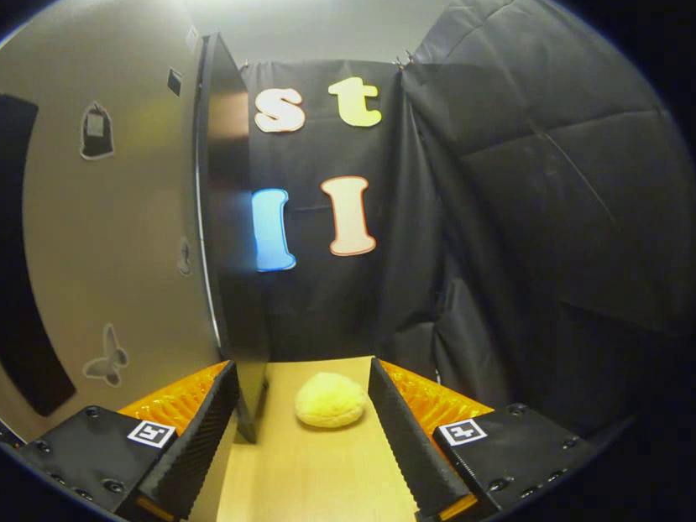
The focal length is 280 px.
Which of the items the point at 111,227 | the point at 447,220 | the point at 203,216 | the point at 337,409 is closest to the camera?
the point at 111,227

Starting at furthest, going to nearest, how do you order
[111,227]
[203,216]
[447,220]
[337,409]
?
[447,220] → [337,409] → [203,216] → [111,227]

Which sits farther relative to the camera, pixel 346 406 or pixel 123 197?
pixel 346 406

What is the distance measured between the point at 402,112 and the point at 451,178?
375 millimetres

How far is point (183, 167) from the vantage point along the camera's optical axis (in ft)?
0.863

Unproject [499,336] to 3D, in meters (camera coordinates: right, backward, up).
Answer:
(0.415, -0.608, -0.227)

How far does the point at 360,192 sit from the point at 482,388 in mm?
795

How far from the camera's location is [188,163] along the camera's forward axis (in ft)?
0.906

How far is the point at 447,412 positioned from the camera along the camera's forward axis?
3.46 inches

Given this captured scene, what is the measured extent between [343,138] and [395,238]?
0.433m

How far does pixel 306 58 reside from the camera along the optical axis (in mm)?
792

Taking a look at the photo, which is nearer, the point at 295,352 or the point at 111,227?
the point at 111,227

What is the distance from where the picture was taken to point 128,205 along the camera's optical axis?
159 mm

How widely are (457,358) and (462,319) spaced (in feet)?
0.454

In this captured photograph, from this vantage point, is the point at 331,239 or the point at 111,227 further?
the point at 331,239

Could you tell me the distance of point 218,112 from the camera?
1.078 feet

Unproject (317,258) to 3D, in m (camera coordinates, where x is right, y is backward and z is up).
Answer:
(-0.098, -0.869, 0.011)

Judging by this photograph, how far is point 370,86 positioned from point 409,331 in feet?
3.436

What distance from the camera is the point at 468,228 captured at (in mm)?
693

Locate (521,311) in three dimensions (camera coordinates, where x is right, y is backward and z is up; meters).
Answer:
(0.421, -0.532, -0.137)

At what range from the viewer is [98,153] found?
111 millimetres

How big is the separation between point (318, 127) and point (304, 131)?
0.053 m

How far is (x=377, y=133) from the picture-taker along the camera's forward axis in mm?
848
